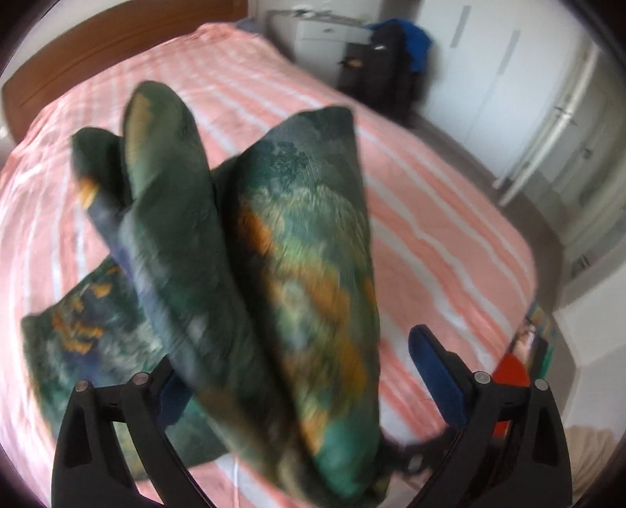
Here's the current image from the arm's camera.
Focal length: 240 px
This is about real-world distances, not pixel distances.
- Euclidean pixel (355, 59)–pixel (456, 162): 1.36 m
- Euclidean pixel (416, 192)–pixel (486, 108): 2.32 m
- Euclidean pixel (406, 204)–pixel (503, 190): 2.37 m
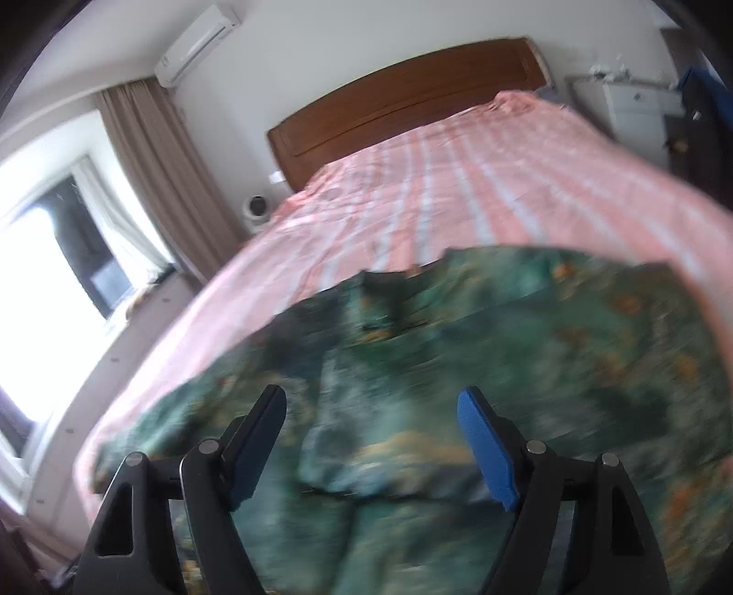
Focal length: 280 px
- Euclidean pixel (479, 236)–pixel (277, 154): 2.02 m
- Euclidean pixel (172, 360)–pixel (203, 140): 2.51 m
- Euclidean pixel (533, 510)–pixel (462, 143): 1.44 m
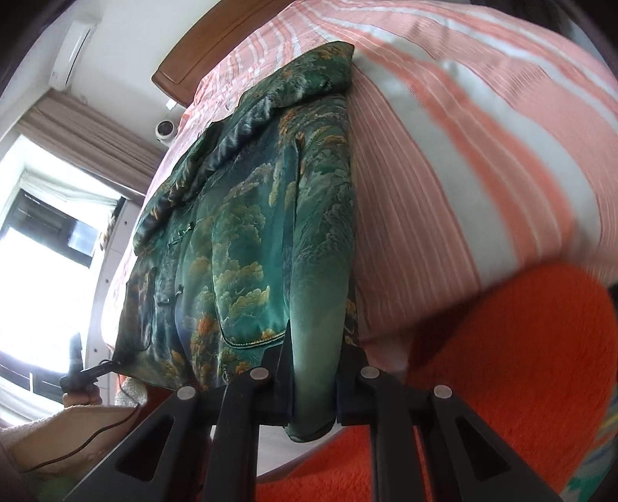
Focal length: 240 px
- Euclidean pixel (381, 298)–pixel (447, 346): 0.05 m
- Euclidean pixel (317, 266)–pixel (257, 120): 0.24 m
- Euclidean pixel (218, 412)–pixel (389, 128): 0.23 m
